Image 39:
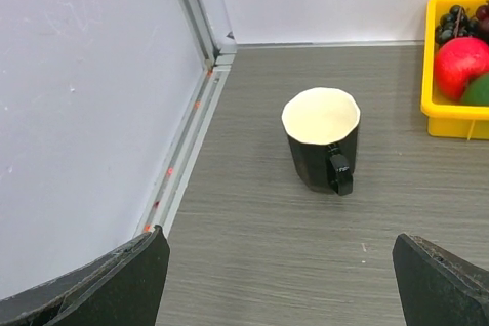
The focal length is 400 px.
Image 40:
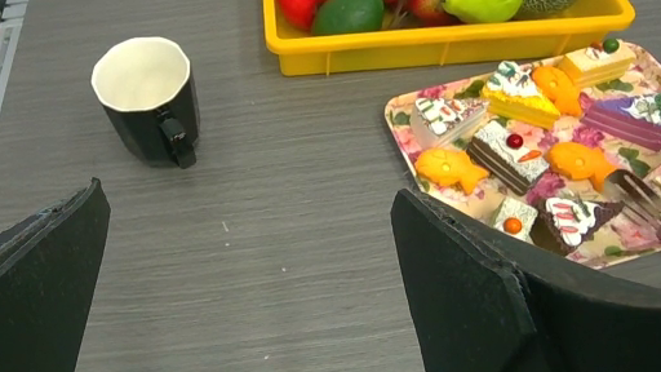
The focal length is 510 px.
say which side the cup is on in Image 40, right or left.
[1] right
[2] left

[2] left

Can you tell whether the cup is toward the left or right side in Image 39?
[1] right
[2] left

[1] right

